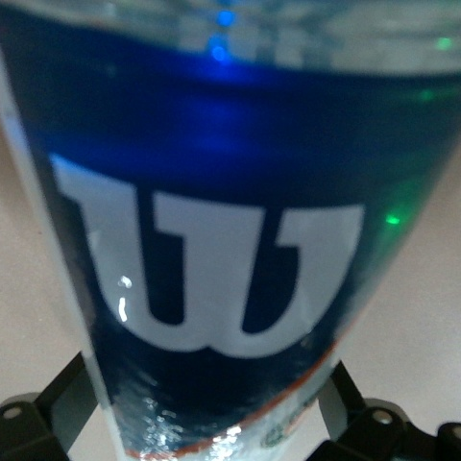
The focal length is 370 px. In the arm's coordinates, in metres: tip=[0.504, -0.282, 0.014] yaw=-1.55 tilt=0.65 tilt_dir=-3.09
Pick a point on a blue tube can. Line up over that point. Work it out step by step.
Blue tube can: at (211, 260)
Going straight down, the gripper lands at: (210, 326)
Error right in the picture: about 0.004 m
Error up in the picture: about 0.071 m
Picture right, in the arm's axes = (cos(yaw), sin(yaw)) = (cos(-1.55), sin(-1.55)) = (0.021, -1.000)
Picture up, in the arm's axes = (-sin(yaw), cos(yaw)) = (1.000, 0.021)
Move = error right * picture right + error up * picture up = 0.004 * (0.021, -1.000) + 0.071 * (1.000, 0.021) = (0.071, -0.003) m
New position = tip + move = (0.504, -0.282) + (0.071, -0.003) = (0.575, -0.285) m
Distance to move = sqrt(0.071^2 + (-0.003)^2) = 0.071 m
Lined up already (within 0.02 m)? 0.071 >= 0.02, so no
